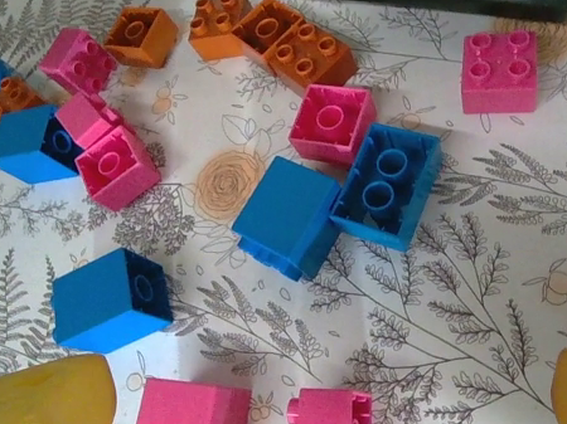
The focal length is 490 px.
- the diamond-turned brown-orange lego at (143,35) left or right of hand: Left
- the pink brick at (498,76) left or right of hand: Right
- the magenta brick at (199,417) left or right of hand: Left
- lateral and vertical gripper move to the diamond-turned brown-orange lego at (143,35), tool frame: Left by 11 centimeters, up by 3 centimeters
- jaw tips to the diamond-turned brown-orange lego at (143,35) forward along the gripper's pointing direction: 24 centimeters
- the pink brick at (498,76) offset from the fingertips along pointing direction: 15 centimeters
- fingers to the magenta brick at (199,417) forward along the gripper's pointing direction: 6 centimeters
